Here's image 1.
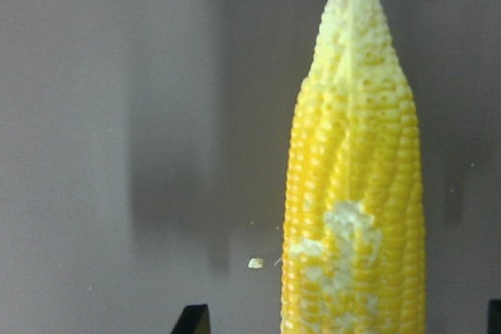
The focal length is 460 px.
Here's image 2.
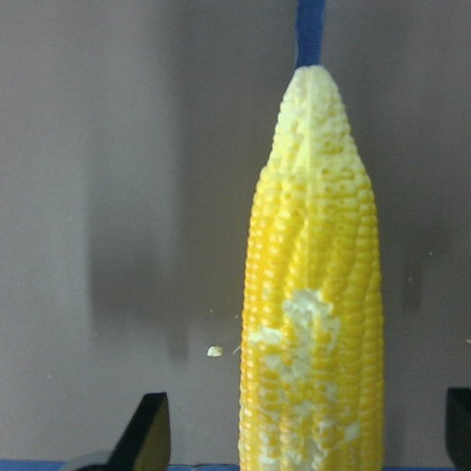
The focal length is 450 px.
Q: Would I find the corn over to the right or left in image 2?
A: Right
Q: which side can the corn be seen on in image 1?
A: Right
